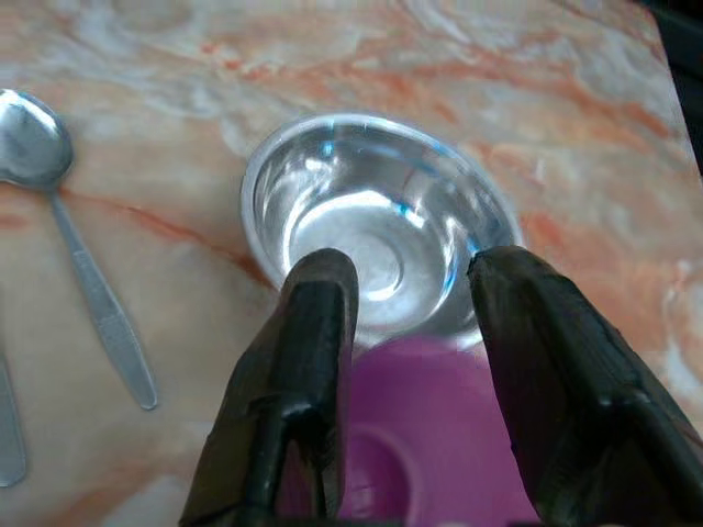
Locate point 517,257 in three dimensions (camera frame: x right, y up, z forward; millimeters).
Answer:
(32, 0, 85)

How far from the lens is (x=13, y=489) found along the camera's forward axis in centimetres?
15.5

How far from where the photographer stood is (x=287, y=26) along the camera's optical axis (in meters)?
0.337

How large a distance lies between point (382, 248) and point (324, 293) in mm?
181

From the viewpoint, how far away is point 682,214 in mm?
361

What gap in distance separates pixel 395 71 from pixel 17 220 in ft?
0.905

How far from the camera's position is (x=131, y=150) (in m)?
0.248

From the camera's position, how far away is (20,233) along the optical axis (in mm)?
205

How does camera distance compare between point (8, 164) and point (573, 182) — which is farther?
point (573, 182)

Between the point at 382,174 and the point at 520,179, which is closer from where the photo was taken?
the point at 382,174

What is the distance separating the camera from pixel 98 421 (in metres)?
0.173

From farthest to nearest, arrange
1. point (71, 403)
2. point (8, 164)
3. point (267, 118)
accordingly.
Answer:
point (267, 118)
point (8, 164)
point (71, 403)

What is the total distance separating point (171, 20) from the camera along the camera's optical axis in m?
0.306

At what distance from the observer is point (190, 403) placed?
0.186 meters

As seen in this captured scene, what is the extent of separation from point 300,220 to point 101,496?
15.2cm

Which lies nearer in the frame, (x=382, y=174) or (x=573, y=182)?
(x=382, y=174)

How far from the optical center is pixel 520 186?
1.042 ft

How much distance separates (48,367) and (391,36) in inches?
13.59

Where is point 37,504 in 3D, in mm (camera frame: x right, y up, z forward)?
(-110, -87, 154)

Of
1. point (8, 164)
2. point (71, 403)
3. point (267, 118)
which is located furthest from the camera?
point (267, 118)

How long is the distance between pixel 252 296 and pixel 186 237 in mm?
48

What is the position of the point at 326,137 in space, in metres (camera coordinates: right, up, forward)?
(-0.014, 0.066, 0.242)

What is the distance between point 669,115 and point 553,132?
18.1cm
